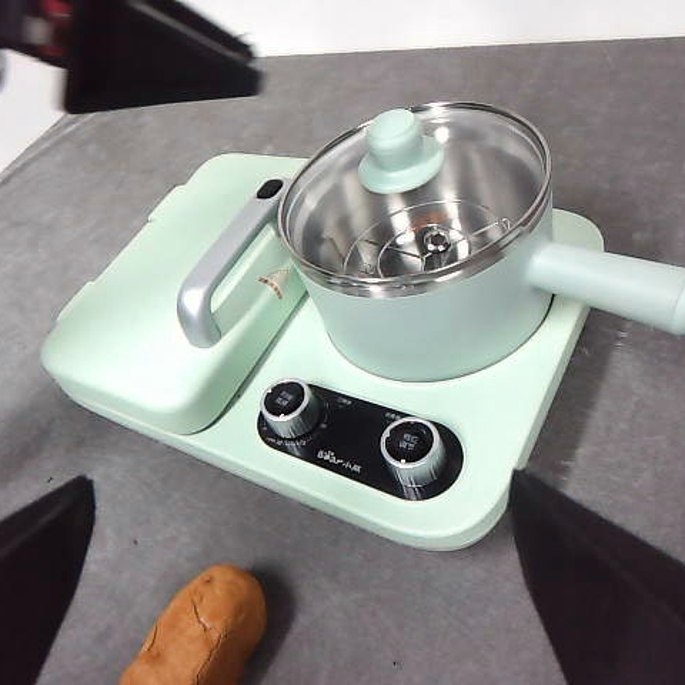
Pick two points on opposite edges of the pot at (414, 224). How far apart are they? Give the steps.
Physical span ~ 15.2 cm
Opposite edges: (465, 103), (512, 352)
Span in the image = sqrt((512 - 465)**2 + (352 - 103)**2) = 253 px
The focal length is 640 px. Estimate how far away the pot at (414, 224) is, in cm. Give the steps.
Distance = focal length * physical span / span in the image = 640 * 15.2 / 253 = 38.5 cm
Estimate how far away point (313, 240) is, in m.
0.39
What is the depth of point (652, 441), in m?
0.38
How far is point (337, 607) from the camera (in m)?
0.38
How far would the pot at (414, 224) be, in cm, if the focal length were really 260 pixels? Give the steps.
Distance = focal length * physical span / span in the image = 260 * 15.2 / 253 = 15.6 cm
